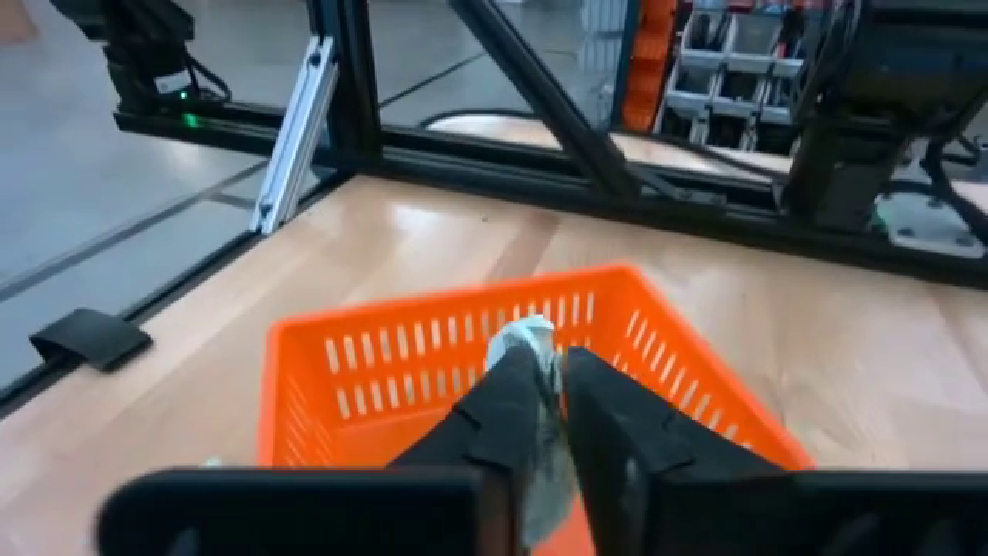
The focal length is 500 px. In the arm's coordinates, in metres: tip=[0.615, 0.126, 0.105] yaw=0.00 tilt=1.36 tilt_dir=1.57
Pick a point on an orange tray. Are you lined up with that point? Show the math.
Orange tray: at (372, 365)
Spot straight below the gripper: below the image
Gap right in the image: about -0.061 m
Gap up in the image: about 0.070 m
Image right, in the arm's axes = (cos(yaw), sin(yaw)) = (cos(0.00), sin(0.00)) = (1.000, 0.000)
Image up, in the arm's axes = (-sin(yaw), cos(yaw)) = (0.000, 1.000)
Move = gap right * image right + gap up * image up = -0.061 * (1.000, 0.000) + 0.070 * (0.000, 1.000) = (-0.061, 0.070) m
New position = tip + move = (0.615, 0.126) + (-0.061, 0.070) = (0.554, 0.196) m
Distance to move = sqrt((-0.061)^2 + 0.070^2) = 0.093 m
Lined up (within 0.02 m)? 0.093 >= 0.02, so no
